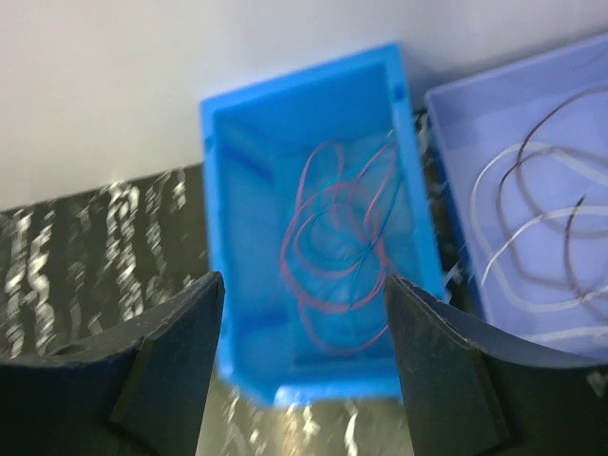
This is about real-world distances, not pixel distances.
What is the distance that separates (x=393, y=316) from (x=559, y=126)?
0.267 meters

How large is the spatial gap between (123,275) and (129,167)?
12.2cm

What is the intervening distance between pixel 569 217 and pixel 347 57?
8.34 inches

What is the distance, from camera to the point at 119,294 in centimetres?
42.0

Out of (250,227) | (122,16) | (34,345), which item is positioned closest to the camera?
(122,16)

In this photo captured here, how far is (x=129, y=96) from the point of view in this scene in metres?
0.271

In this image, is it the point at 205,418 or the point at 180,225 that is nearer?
the point at 205,418

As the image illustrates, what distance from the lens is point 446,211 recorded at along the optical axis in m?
0.324

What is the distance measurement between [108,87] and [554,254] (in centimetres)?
35.5

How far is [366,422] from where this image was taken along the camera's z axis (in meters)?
0.322

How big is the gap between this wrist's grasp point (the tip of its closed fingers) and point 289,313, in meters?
0.207

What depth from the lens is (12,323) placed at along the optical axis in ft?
1.519

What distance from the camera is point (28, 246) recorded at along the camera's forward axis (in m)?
0.473

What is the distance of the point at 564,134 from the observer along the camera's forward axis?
0.298m

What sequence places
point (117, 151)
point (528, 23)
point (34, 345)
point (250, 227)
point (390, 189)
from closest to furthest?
point (528, 23), point (250, 227), point (390, 189), point (117, 151), point (34, 345)

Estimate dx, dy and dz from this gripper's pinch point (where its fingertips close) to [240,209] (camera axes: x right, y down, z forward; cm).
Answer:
(-5.1, -3.7, 14.7)

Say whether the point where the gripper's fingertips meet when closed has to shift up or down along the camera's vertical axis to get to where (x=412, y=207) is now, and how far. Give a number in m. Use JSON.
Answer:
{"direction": "up", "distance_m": 0.034}

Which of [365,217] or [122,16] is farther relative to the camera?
[365,217]

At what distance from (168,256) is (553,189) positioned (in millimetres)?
372

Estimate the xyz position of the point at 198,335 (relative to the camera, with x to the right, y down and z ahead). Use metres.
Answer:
(-0.033, 0.031, 0.112)

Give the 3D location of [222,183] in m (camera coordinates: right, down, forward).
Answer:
(-0.063, -0.036, 0.277)

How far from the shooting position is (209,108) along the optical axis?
0.925 ft

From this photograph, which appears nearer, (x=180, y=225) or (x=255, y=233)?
(x=255, y=233)

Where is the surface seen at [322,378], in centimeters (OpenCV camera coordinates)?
(1.1, 11.4, 29.0)

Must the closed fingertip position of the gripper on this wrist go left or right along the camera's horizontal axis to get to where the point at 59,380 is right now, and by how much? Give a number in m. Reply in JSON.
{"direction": "left", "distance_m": 0.032}

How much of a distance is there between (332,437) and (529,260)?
0.737 feet

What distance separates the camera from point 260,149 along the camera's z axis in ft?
1.118
